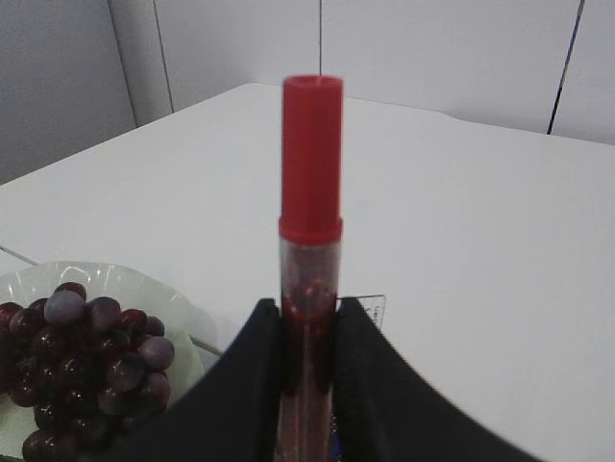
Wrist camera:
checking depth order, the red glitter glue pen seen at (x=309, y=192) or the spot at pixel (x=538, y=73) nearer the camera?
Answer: The closer one is the red glitter glue pen seen at (x=309, y=192).
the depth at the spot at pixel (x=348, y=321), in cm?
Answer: 10 cm.
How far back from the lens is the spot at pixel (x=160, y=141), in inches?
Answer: 28 in.
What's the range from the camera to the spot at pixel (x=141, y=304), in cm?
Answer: That's 34 cm.
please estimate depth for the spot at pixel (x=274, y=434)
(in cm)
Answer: 10 cm, roughly.
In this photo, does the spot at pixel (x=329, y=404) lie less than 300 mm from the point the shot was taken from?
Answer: yes
